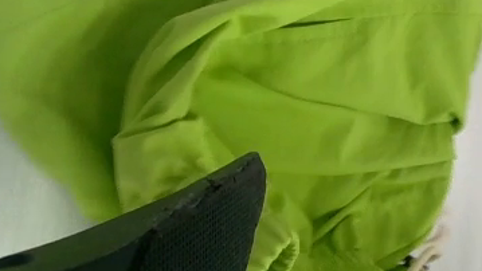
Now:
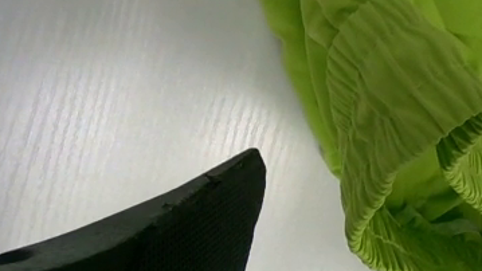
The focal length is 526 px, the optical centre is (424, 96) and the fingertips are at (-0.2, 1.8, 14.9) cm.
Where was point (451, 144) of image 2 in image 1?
out of view
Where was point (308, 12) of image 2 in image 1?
[128, 202]
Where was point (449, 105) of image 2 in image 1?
[263, 247]
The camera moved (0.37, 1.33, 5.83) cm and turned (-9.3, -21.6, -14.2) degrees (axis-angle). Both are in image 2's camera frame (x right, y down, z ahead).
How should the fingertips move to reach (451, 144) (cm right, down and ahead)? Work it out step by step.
Same point in image 1: out of view, so can't triangulate
Depth by eye ≈ 16.0 cm
Right of the camera = (x − centre x) × depth ÷ focal length = (451 − 424) × 16.0 ÷ 526 = 0.8 cm
Down from the camera = (y − centre y) × depth ÷ focal length = (144 − 96) × 16.0 ÷ 526 = 1.5 cm
Offset = (right, down, depth) − fingertips = (0.8, 1.5, 16.0) − (-0.2, 1.8, 14.9) = (1.0, -0.3, 1.1) cm
Between the fingers? maybe
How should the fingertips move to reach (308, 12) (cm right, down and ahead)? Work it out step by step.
Same point in image 1: (128, 202)
Lens distortion: small
With the camera's turn undone = (128, 202) rotated by (9.3, 21.6, 14.2) degrees = (348, 65)
Shift in y = 65 − 12 = 53 px
Pixels from centre = 65 − 96 = -31 px
Depth = (focal length × move down − pixels from centre × move ahead) ÷ shift = (526 × 1.33 − (-31) × 5.83) ÷ 53 = (699.58 − (-180.73)) ÷ 53 = 880.31 ÷ 53 = 16.6 cm
Right of the camera = (x − centre x) × depth ÷ focal length = (308 − 424) × 16.6 ÷ 526 = -3.7 cm
Down from the camera = (y − centre y) × depth ÷ focal length = (12 − 96) × 16.6 ÷ 526 = -2.7 cm
Offset = (right, down, depth) − fingertips = (-3.7, -2.7, 16.6) − (-0.2, 1.8, 14.9) = (-3.5, -4.5, 1.7) cm
Between the fingers? no
